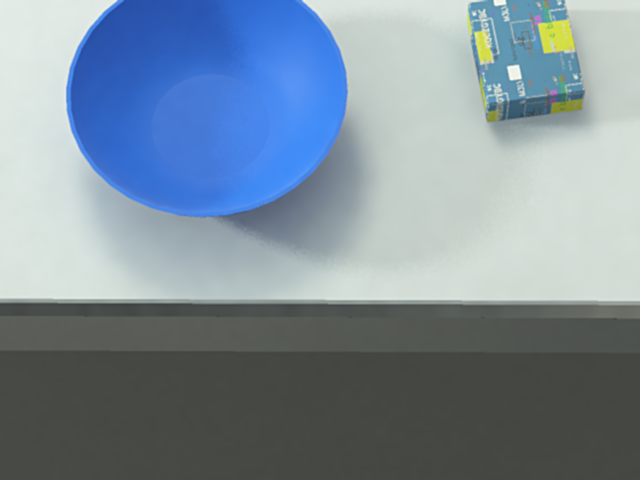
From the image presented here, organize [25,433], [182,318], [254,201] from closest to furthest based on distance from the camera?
[182,318] → [25,433] → [254,201]

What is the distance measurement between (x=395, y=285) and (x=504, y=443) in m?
0.224

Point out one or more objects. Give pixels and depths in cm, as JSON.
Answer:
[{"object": "box", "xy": [525, 58], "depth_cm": 167.6}]

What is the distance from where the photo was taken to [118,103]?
1679 mm

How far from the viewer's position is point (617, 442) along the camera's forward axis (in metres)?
1.433

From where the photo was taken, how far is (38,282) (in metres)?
1.638

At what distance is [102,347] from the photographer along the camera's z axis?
51.96 inches

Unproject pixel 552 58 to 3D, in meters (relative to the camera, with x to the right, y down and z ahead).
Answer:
(0.157, -0.123, 1.676)

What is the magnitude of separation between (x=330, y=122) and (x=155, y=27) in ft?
0.475

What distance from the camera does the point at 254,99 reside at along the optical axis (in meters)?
1.691

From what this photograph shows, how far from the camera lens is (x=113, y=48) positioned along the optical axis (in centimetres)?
167.8

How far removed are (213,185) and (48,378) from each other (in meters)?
0.336

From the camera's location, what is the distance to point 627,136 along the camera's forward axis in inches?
66.13

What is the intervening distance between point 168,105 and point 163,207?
11.3cm

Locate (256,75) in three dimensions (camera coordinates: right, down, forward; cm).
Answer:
(-4.3, -11.2, 169.8)

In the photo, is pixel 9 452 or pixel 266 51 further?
pixel 266 51

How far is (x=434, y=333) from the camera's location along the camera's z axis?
4.334ft

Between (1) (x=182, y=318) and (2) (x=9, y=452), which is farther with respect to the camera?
(2) (x=9, y=452)
